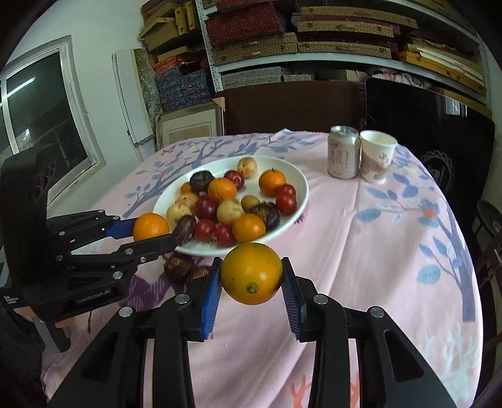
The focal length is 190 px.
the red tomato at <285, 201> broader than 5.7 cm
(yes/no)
no
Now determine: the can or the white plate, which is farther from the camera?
Given the can and the white plate, the farther one from the lens is the can.
